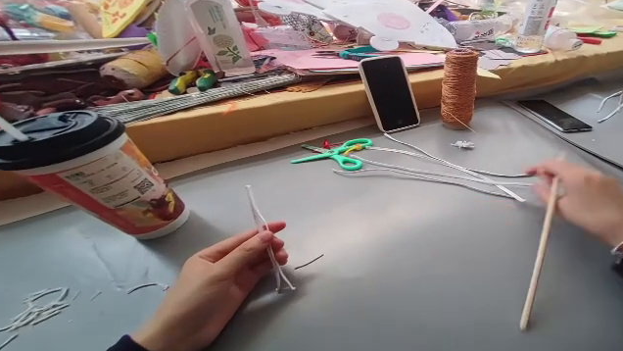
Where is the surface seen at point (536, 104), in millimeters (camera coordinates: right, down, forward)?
(541, -226, 618)

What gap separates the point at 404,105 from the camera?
1.804 ft

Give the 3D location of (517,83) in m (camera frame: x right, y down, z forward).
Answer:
(0.455, -0.273, 0.573)

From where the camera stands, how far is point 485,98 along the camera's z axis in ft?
2.020

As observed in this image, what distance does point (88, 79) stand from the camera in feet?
2.446

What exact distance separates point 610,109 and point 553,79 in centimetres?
16.7

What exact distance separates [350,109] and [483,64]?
1.109 feet

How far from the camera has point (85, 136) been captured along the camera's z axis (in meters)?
0.365

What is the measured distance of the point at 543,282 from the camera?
0.712ft

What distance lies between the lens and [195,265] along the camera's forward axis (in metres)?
0.326

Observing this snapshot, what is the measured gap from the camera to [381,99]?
53.7 cm

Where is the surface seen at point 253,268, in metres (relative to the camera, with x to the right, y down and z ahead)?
(-0.051, 0.125, 0.370)

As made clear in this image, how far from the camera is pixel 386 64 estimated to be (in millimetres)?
514

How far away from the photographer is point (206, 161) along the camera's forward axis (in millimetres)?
645
